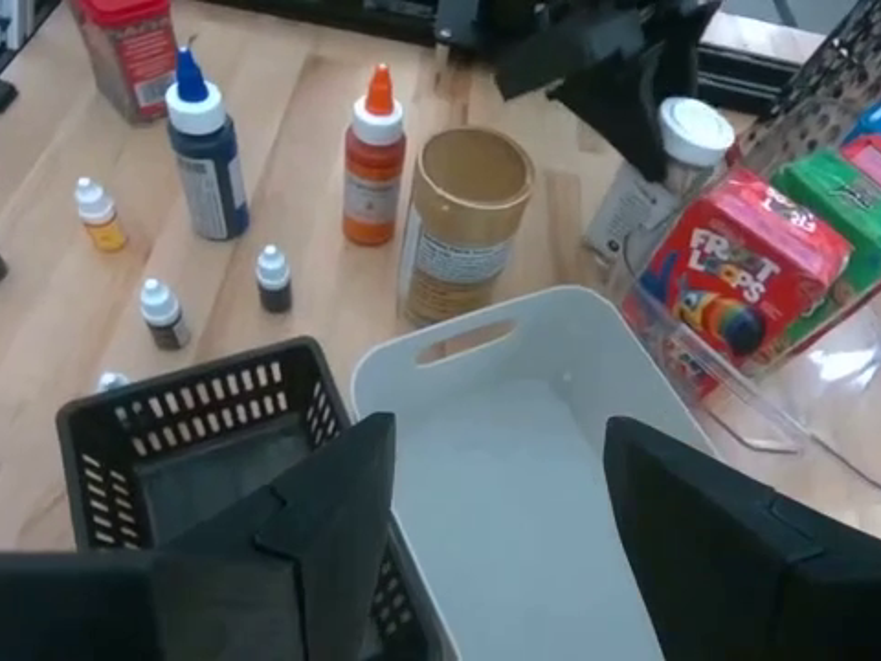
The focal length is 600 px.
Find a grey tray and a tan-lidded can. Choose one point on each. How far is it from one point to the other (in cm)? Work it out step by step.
Grey tray: pixel (516, 439), depth ≈ 33.3 cm
Tan-lidded can: pixel (465, 213), depth ≈ 27.9 cm
Difference in the image plane ≈ 11.9 cm
Depth difference = 33.3 − 27.9 = 5.4 cm
Total distance = √(difference in the image plane² + depth difference²) = √(11.9² + 5.4²) = 13.1 cm
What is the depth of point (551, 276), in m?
0.41
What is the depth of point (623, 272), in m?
0.38
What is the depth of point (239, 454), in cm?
30.1
